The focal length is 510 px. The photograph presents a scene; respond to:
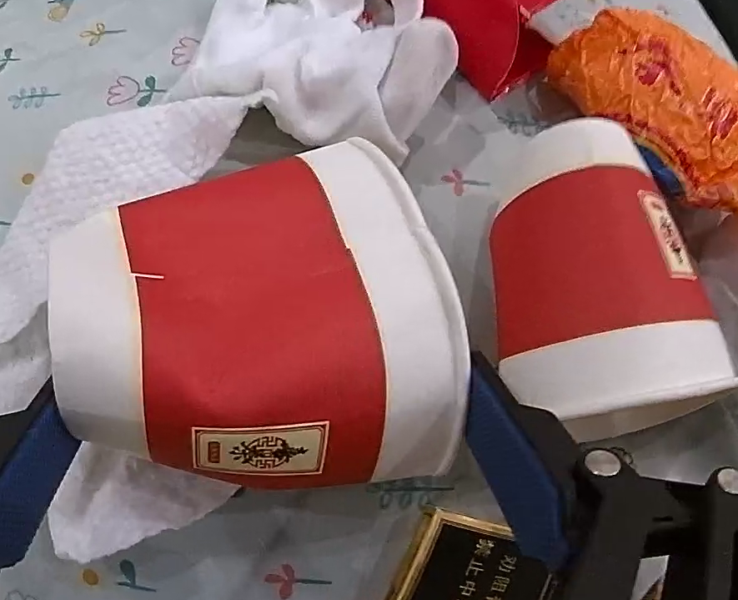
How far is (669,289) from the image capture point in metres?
0.12

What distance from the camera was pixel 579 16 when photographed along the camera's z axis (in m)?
0.21

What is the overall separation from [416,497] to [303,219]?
0.08m

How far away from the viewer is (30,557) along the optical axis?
0.371 ft

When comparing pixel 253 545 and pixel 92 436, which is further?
pixel 253 545

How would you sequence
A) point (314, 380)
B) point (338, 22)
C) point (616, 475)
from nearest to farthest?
point (616, 475) → point (314, 380) → point (338, 22)

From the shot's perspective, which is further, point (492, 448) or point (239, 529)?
point (239, 529)

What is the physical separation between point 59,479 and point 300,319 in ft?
0.20

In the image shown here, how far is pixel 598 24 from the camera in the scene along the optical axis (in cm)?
17.2

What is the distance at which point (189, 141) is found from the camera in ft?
0.44

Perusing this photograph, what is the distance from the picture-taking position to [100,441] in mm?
94

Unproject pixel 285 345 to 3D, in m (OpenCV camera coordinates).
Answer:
(-0.016, 0.009, 0.099)

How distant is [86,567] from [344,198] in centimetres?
12.5

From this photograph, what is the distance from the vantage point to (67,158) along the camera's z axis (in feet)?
0.42

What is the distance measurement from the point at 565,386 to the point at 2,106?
0.22 meters

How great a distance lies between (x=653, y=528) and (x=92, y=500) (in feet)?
0.41

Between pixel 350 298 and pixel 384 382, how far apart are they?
0.02 m

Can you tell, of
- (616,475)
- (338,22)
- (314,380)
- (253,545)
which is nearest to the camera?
(616,475)

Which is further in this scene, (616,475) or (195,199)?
(195,199)

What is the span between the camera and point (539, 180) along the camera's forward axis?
14.0 cm

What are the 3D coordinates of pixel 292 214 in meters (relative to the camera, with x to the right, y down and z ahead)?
(-0.017, -0.019, 0.115)

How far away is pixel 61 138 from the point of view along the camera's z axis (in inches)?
5.04

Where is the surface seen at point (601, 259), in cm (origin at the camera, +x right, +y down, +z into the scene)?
(6.0, -0.8, 12.2)
